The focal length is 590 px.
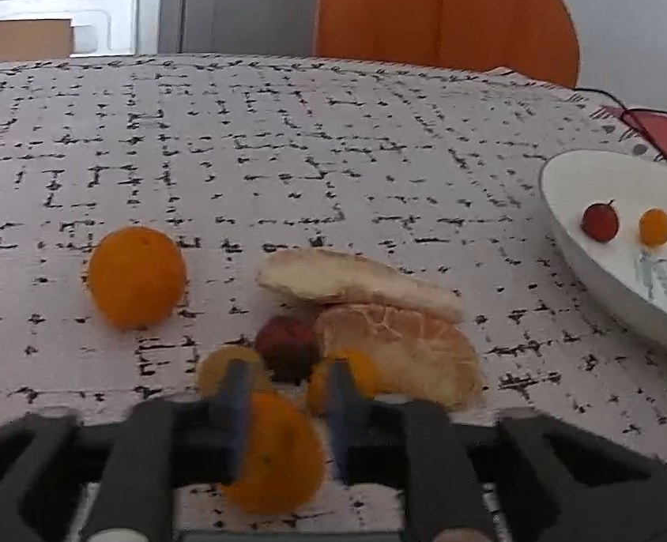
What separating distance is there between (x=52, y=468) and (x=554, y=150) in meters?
0.459

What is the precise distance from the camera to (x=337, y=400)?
12.1 centimetres

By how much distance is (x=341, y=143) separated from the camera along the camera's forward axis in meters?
0.395

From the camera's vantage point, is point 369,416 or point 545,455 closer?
point 545,455

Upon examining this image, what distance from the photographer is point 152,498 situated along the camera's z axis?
0.070 meters

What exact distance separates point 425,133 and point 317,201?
15.0 cm

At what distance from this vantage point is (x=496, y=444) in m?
0.097

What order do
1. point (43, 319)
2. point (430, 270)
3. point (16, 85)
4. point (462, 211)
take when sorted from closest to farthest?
point (43, 319)
point (430, 270)
point (462, 211)
point (16, 85)

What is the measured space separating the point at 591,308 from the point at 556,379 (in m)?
0.068

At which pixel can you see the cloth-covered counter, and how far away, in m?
[138, 133], 0.366 m

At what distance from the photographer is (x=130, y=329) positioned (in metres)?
0.232

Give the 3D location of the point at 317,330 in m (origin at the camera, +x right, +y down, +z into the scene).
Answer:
(-0.007, 0.024, 0.240)

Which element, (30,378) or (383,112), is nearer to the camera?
(30,378)

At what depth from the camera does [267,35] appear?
167.8 centimetres

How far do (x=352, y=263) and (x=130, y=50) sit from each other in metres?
1.550

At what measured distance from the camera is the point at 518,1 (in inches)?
33.28

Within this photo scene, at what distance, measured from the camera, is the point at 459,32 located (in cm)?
84.8

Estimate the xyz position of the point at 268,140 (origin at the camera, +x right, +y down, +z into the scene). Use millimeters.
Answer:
(-42, -85, 377)
